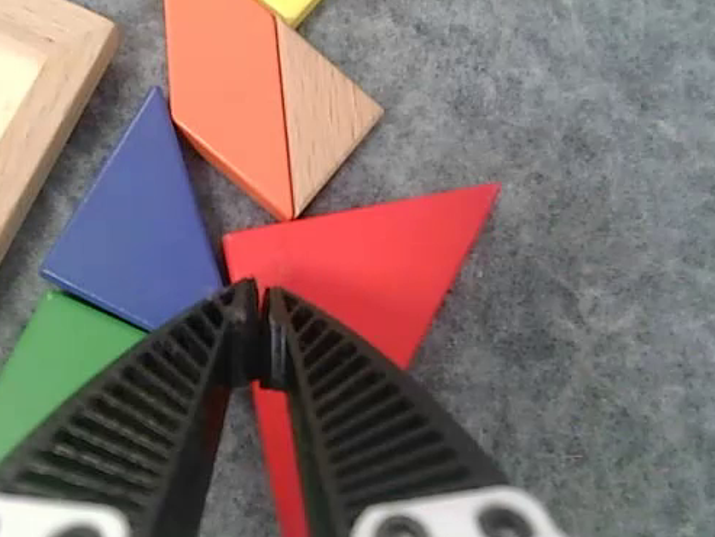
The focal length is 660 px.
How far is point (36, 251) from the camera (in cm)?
14.3
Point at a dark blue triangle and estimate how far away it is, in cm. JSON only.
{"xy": [142, 227], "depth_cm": 14.1}
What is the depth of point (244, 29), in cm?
15.6
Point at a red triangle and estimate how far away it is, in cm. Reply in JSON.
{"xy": [366, 260], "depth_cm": 14.8}
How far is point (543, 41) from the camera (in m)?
0.178
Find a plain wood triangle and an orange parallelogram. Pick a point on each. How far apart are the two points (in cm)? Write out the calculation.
Plain wood triangle: at (322, 115), depth ≈ 15.6 cm
Orange parallelogram: at (229, 71), depth ≈ 15.3 cm
Gap across the image ≈ 2.4 cm
Depth gap = 15.6 - 15.3 = 0.3 cm
Straight-line distance = sqrt(gap across the image^2 + depth gap^2) = sqrt(2.4^2 + 0.3^2) = 2.4 cm
